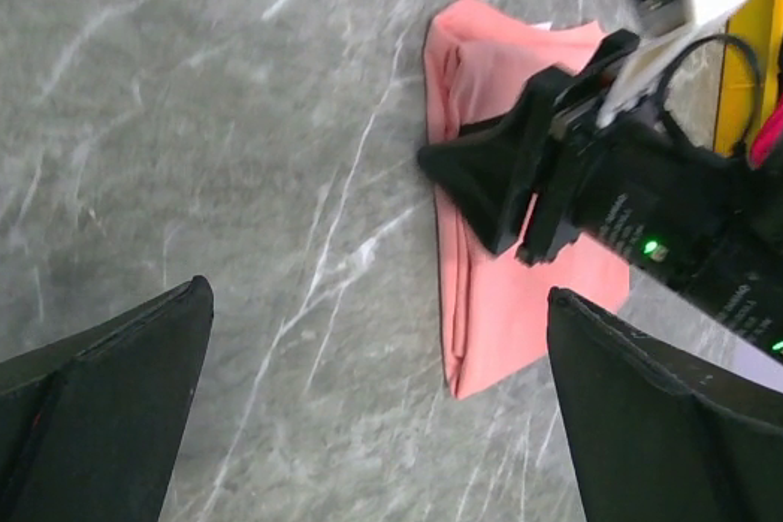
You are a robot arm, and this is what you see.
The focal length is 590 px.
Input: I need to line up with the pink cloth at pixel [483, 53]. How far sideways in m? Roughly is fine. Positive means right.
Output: 0.05
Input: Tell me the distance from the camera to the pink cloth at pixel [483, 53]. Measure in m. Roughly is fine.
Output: 0.35
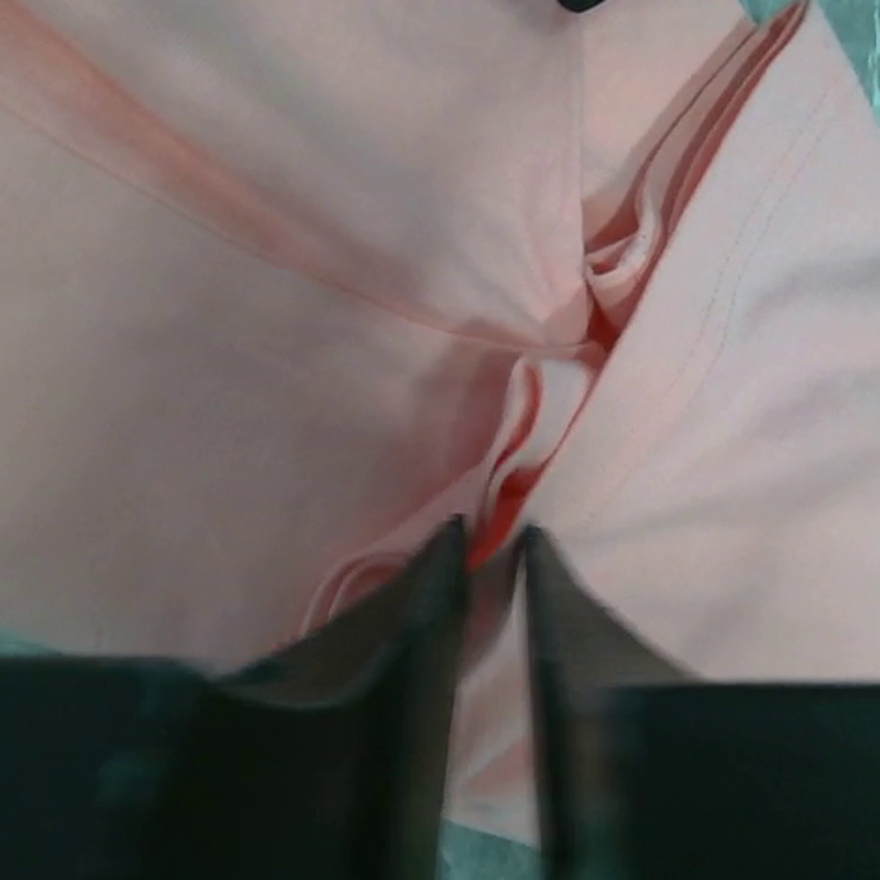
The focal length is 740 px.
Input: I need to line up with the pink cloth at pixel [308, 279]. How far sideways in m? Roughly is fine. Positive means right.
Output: -0.04
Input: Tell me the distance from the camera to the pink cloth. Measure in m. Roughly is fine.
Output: 0.16
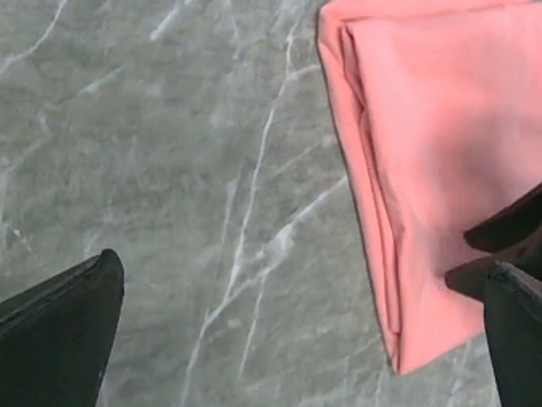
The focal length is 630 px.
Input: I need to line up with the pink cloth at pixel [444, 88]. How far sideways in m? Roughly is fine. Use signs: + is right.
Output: 0.08
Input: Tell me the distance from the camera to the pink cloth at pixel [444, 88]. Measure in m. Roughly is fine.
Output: 0.44
